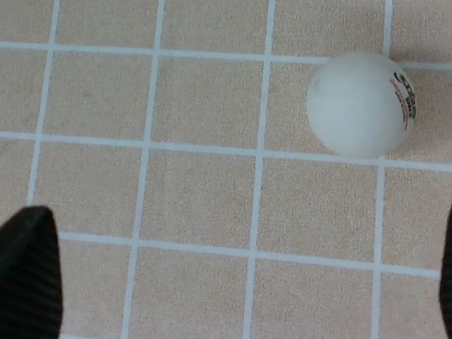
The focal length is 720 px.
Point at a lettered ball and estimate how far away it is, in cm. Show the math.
Position in the image: (358, 104)
Opposite edges: (305, 105), (415, 105)
Span in pixels = 415 - 305 = 110 px
Real span ≈ 3.8 cm
Distance from the camera = focal length · real span / span in pixels = 720 · 3.8 / 110 = 24.9 cm
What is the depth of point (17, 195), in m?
0.303
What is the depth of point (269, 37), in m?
0.297
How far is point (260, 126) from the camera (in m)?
0.290
